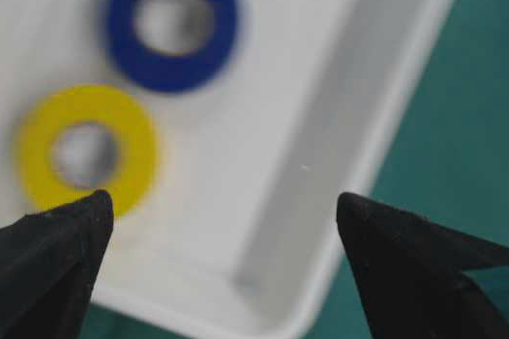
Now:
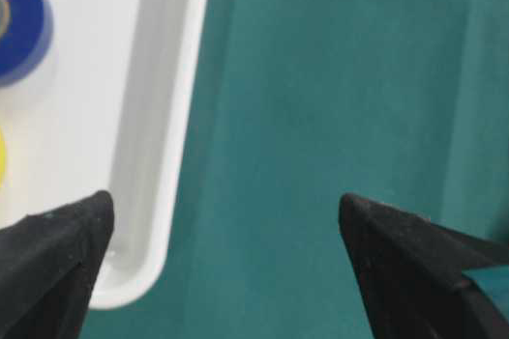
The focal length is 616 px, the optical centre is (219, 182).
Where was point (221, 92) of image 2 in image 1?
[392, 147]
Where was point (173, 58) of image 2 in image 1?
[364, 112]
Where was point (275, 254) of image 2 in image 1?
hidden
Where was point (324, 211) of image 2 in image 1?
hidden
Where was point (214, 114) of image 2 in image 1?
[380, 169]
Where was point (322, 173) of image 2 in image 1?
hidden
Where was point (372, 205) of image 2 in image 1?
on the gripper
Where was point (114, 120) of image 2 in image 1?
[277, 154]
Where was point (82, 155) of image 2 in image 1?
[238, 183]
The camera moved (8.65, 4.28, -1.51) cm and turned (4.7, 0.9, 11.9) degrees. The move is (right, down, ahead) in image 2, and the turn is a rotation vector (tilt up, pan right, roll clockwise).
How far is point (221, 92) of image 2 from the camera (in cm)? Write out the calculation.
Match in image 1: (392, 147)
Lens distortion: small
Without the rotation = (392, 147) rotated by (-4.7, -0.9, -11.9) degrees = (375, 164)
Shift in x = 375 - 221 = 154 px
Pixels from centre = 375 - 219 = 156 px
Depth = (focal length * move right - pixels from centre * move ahead) / shift = (616 * 8.65 - 156 * (-1.51)) / 154 = (5328.4 - (-235.56)) / 154 = 5563.96 / 154 = 36.1 cm
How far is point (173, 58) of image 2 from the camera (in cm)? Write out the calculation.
Match in image 1: (364, 112)
Lens distortion: small
Without the rotation = (364, 112) rotated by (-4.7, -0.9, -11.9) degrees = (341, 136)
Shift in x = 341 - 173 = 168 px
Pixels from centre = 341 - 219 = 122 px
Depth = (focal length * move right - pixels from centre * move ahead) / shift = (616 * 8.65 - 122 * (-1.51)) / 168 = (5328.4 - (-184.22)) / 168 = 5512.62 / 168 = 32.8 cm
